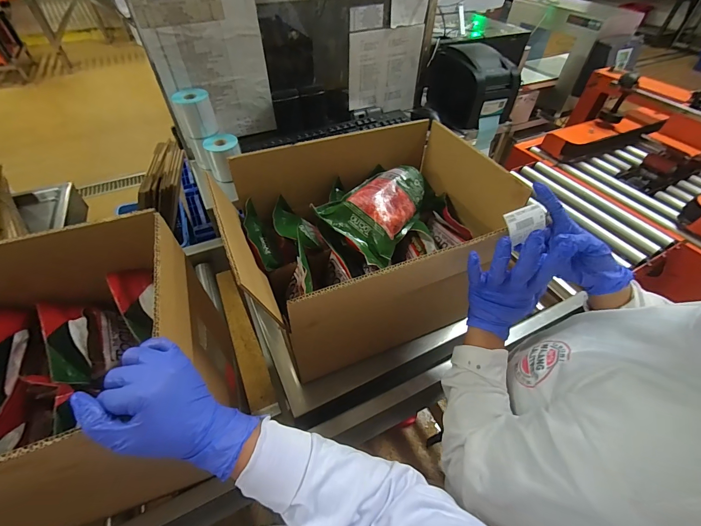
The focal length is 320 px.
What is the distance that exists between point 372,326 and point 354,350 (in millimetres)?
61

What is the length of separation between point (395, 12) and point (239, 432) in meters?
0.907

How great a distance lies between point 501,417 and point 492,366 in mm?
62

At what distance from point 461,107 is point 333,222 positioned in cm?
57.1

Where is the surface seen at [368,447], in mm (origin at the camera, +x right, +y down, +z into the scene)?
(71, 731, 1276)

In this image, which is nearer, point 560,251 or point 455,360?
point 560,251

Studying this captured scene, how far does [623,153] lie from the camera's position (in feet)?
3.994

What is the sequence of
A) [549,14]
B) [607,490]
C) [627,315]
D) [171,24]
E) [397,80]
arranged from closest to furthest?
[607,490] < [627,315] < [171,24] < [397,80] < [549,14]

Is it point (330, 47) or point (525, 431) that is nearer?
point (525, 431)

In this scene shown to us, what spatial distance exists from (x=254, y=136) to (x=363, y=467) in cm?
75.7

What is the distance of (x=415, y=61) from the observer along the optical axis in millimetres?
874

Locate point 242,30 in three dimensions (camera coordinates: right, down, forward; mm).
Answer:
(-219, -469, 650)

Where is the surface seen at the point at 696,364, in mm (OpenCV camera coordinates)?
(317, 92, 295)

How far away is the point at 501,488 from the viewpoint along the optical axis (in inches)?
13.28

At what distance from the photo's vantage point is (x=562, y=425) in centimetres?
30.8

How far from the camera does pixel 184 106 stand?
2.122ft

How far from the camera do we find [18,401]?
0.375 metres

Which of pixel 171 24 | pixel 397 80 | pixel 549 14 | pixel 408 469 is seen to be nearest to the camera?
pixel 408 469

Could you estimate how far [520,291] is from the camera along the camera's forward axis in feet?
1.306

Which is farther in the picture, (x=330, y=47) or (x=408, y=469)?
(x=330, y=47)

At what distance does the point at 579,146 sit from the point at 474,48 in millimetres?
573

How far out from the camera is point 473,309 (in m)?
0.455

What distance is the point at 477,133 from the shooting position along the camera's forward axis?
2.948 ft
